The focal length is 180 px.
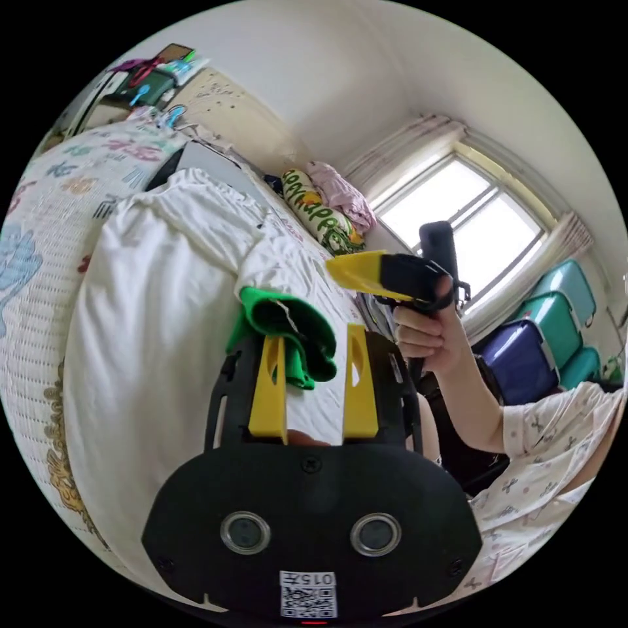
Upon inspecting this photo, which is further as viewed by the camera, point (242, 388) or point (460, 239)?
point (460, 239)

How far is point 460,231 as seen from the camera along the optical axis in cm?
155.8

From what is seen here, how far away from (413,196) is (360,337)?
2721mm

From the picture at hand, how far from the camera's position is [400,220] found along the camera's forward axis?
78.26 inches

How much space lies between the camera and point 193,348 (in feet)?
0.495

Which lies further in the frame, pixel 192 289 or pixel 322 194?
pixel 322 194

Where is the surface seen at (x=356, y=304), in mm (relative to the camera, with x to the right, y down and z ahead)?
(202, -80, 946)

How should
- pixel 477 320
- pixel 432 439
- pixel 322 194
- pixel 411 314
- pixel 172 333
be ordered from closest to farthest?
pixel 172 333
pixel 411 314
pixel 432 439
pixel 477 320
pixel 322 194

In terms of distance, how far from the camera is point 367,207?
155.8cm

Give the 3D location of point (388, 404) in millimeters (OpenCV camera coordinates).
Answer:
(30, 36, 70)

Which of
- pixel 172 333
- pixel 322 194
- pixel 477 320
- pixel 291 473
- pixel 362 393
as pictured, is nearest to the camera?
pixel 291 473

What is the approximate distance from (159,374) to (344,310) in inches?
24.84

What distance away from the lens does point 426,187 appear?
1.800m

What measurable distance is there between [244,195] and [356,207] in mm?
1206

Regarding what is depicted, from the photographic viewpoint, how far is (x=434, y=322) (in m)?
0.169

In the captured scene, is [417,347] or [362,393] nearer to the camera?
[362,393]

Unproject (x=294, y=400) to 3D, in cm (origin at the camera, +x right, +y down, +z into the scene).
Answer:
(-2.8, 9.7, 20.8)

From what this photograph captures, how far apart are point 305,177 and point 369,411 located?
220.0 centimetres

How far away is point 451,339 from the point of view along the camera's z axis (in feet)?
0.593

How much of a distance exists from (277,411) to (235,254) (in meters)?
0.313

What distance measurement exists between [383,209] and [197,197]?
7.814 feet

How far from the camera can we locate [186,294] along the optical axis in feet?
0.581

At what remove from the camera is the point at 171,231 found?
0.204 metres
